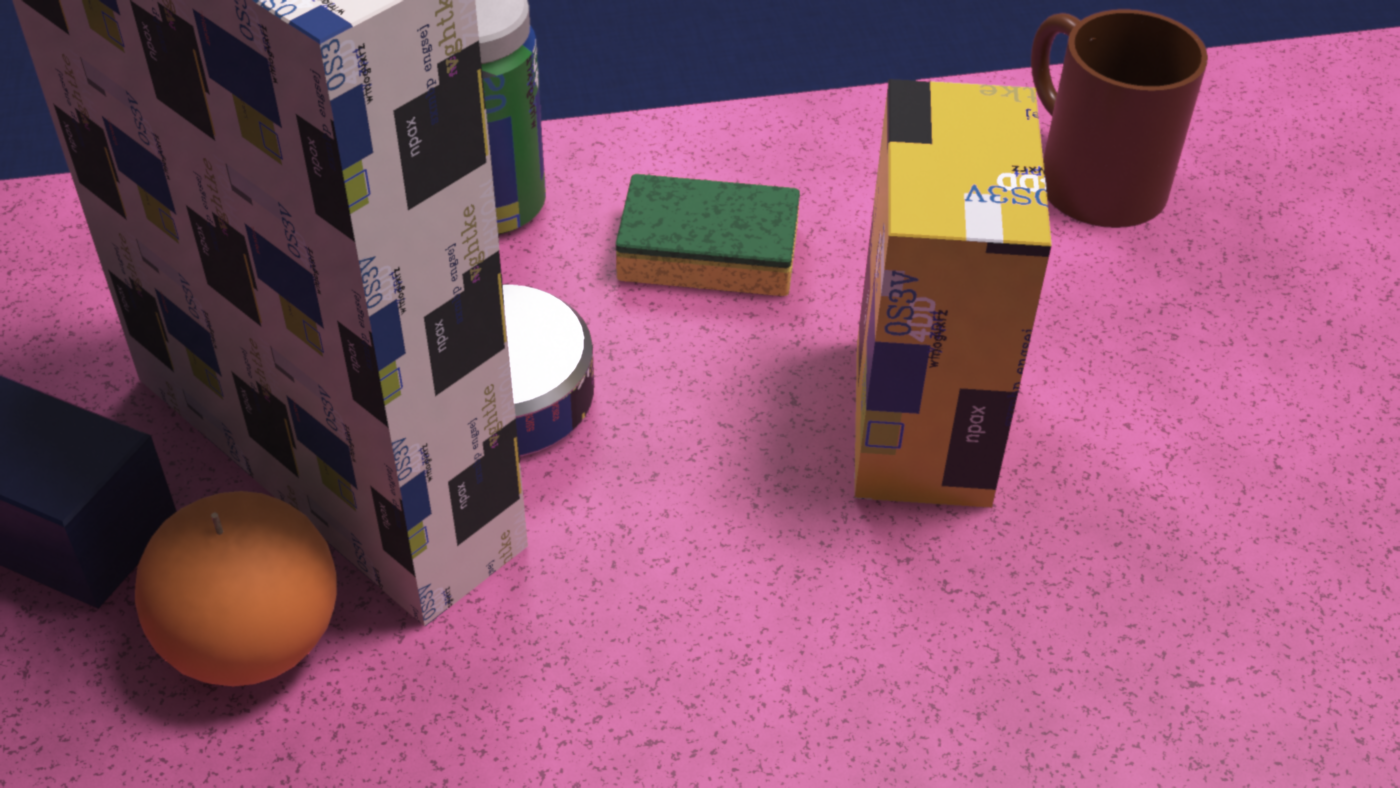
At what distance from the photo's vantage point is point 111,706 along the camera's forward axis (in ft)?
2.16

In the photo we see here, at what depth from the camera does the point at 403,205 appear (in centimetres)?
53.9

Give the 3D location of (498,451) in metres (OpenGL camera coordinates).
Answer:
(-0.080, -0.023, -0.658)

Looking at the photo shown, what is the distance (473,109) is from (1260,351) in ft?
1.44

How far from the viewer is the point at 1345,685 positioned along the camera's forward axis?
0.67 m

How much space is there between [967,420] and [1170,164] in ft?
0.78

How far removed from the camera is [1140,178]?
0.84m

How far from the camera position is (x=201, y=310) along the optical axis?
2.186 ft

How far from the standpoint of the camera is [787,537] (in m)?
0.72

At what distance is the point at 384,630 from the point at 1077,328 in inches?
14.33

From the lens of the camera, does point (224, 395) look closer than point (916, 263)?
No

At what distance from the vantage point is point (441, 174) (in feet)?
1.79

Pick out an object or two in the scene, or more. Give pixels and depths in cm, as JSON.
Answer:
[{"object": "mug", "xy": [1114, 122], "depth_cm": 81.8}, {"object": "sponge", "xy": [708, 234], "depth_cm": 81.7}]

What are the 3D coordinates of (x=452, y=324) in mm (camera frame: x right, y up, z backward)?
(-88, 25, -592)

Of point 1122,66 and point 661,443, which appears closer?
point 661,443

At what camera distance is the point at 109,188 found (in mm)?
664

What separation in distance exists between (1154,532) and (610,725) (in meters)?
0.25

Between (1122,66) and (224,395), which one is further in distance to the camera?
(1122,66)
